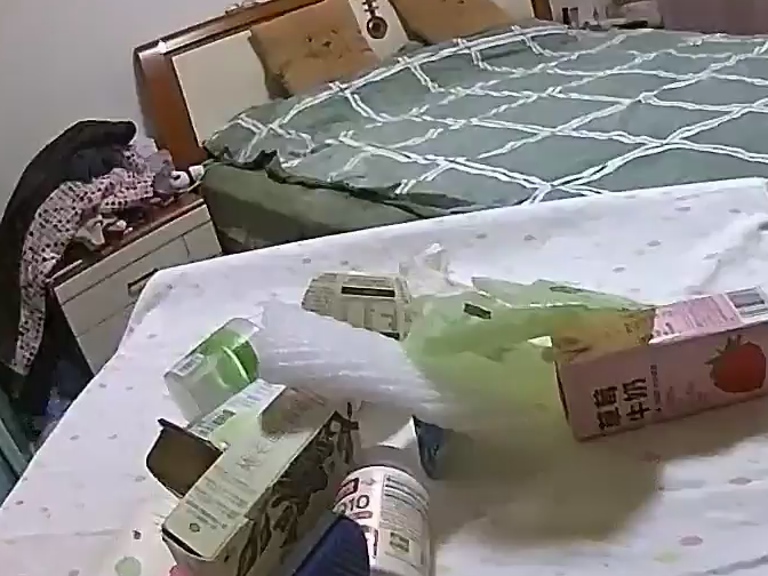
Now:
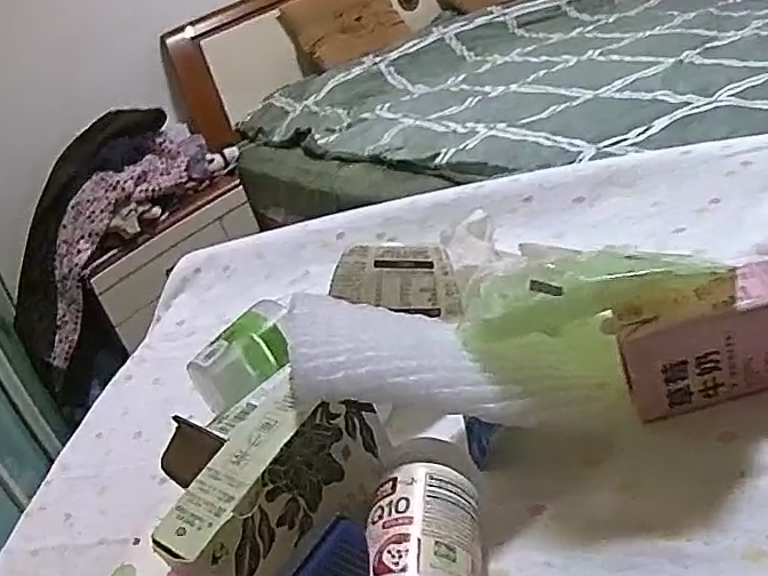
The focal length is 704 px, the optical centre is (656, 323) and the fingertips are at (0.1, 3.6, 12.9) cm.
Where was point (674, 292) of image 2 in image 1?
[603, 325]
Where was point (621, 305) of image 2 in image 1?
[556, 335]
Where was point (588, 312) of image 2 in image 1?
[521, 338]
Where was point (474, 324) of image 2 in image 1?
[419, 342]
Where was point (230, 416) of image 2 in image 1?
[206, 421]
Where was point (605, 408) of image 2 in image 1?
[543, 426]
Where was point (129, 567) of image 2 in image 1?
[133, 560]
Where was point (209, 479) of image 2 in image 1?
[219, 480]
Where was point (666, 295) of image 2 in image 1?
[596, 328]
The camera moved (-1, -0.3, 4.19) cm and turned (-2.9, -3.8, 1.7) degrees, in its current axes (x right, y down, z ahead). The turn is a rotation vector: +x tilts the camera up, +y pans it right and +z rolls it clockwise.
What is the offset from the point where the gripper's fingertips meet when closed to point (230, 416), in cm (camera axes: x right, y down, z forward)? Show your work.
In image 1: (206, 421)
Lens distortion: too large to triangulate
Depth by eye ≈ 29.6 cm
Right of the camera ≈ -20.8 cm
Down from the camera ≈ 4.5 cm
From the fingertips = (right, down, depth) − fingertips = (-20.8, 4.5, 29.6) − (0.1, 3.6, 12.9) = (-20.9, 0.9, 16.7) cm
Between the fingers? no
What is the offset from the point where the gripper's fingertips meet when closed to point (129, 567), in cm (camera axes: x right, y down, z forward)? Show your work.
In image 1: (133, 560)
Lens distortion: too large to triangulate
Depth by eye ≈ 21.5 cm
Right of the camera ≈ -21.6 cm
Down from the camera ≈ 10.0 cm
From the fingertips = (right, down, depth) − fingertips = (-21.6, 10.0, 21.5) − (0.1, 3.6, 12.9) = (-21.7, 6.4, 8.6) cm
Between the fingers? no
